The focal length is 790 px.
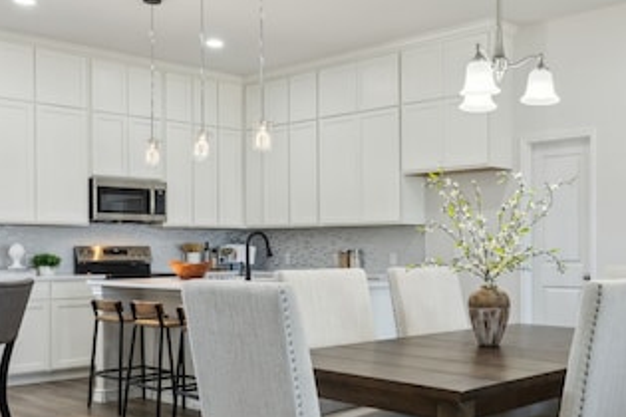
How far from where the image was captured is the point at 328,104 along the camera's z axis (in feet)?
23.8

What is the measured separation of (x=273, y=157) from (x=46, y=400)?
3.10m

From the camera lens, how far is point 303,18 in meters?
6.06

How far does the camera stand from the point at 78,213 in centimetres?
701

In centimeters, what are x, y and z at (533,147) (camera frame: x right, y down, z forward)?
(167, -46, 584)

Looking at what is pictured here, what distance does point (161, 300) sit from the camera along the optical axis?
5059mm

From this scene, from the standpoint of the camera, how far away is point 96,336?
19.2ft

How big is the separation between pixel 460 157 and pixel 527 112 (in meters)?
0.62

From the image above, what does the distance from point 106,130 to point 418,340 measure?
15.7 ft

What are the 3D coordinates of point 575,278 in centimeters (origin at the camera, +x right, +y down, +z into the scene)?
(192, 51, 558)

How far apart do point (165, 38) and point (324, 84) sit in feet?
4.67

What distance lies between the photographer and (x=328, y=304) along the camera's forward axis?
126 inches

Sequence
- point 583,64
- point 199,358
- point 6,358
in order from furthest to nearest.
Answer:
point 583,64
point 6,358
point 199,358

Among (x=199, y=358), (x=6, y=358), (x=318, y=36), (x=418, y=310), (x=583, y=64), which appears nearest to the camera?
(x=199, y=358)

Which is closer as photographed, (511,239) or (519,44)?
(511,239)

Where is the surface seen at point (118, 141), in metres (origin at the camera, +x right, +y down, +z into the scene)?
(-1.65, -0.56, 7.25)

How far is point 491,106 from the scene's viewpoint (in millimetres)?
3127

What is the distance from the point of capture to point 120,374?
17.5 ft

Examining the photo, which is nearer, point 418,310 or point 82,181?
point 418,310

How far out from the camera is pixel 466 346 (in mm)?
2867

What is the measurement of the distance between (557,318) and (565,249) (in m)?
0.53

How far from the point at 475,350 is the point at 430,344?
23 cm

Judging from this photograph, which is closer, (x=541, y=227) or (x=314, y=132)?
(x=541, y=227)
